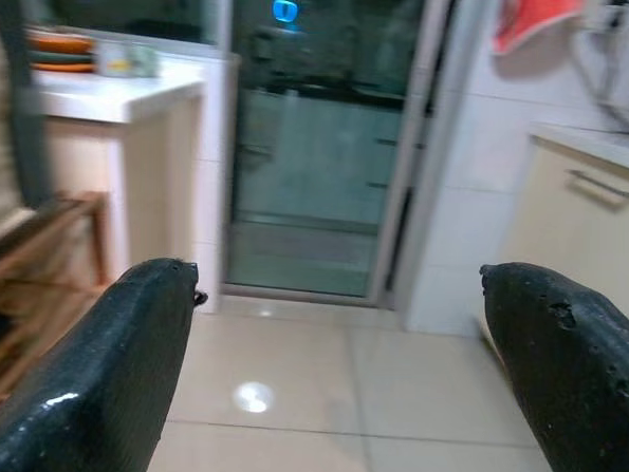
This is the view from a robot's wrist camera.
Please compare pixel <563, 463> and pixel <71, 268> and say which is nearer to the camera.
pixel <563, 463>
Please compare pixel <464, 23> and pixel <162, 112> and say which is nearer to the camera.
pixel <162, 112>
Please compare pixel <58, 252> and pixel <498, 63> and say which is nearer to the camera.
pixel <58, 252>
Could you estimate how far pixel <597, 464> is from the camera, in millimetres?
66
